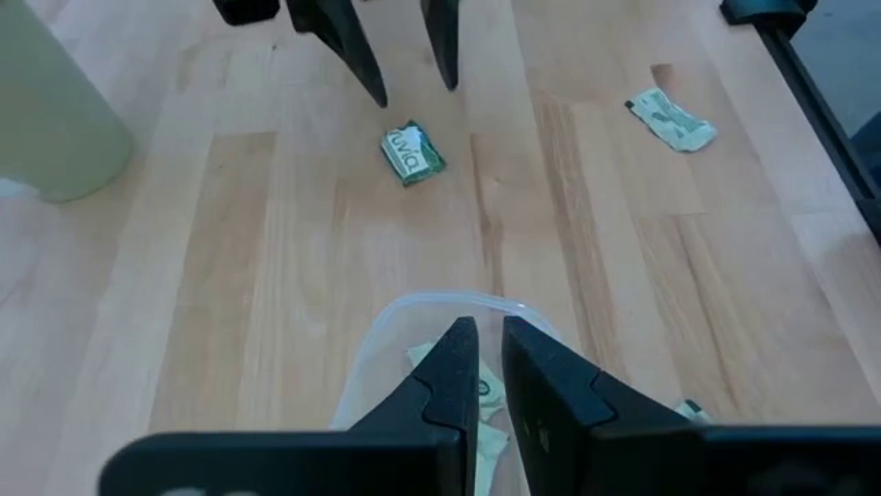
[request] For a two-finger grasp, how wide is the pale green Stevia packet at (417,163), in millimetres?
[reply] ~31 millimetres.
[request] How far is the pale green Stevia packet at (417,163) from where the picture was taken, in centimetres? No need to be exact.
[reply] ~30 centimetres.
